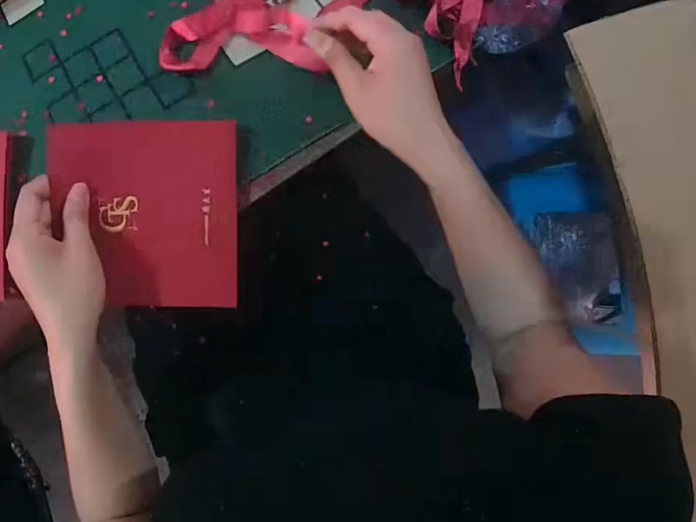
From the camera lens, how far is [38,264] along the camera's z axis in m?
0.266

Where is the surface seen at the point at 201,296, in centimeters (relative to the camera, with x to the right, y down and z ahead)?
(-10.9, 2.8, 34.9)

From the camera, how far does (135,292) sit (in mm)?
342

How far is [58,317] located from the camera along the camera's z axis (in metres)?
0.279

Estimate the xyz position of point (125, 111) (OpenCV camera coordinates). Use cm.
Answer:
(-17.2, -11.6, 33.4)

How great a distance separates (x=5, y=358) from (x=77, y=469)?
12.8 centimetres

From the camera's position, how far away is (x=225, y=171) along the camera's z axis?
0.342 metres

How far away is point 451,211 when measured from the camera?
14.10 inches

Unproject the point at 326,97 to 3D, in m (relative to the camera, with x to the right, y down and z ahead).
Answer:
(-0.015, -0.130, 0.372)

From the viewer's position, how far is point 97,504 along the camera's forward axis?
1.035 ft

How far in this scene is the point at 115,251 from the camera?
13.01 inches

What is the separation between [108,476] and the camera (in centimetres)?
31.8

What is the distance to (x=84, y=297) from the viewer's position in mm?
284
